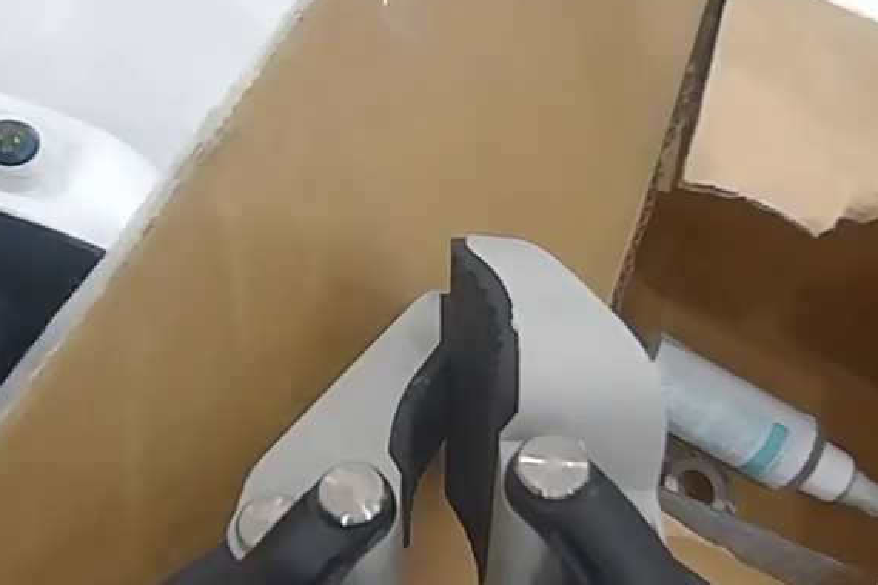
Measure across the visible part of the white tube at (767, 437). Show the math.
Physical span ≈ 3.8 cm
Edge pixels: (746, 476), (787, 403)
Apparent span = √((787 - 746)² + (476 - 403)²) = 84 px
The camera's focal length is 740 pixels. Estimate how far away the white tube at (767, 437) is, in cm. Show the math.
Distance = focal length · physical span / apparent span = 740 · 3.8 / 84 = 33.5 cm
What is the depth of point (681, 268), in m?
0.400
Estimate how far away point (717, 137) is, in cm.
22.4
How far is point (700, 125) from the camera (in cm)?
22.6
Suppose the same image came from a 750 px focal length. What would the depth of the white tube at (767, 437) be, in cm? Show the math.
Distance = focal length · physical span / apparent span = 750 · 3.8 / 84 = 33.9 cm
